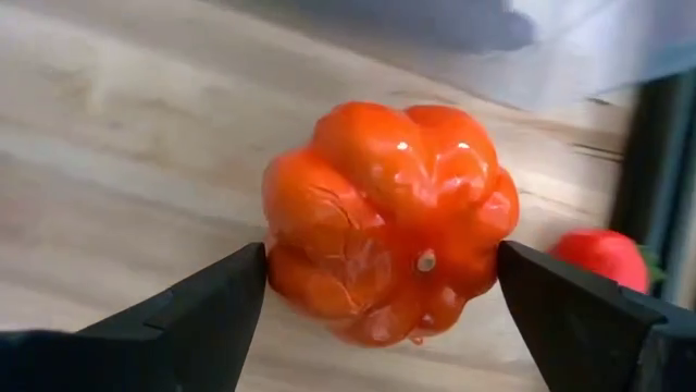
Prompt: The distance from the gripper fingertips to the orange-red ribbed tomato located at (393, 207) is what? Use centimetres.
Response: Around 2.5 cm to the orange-red ribbed tomato located at (393, 207).

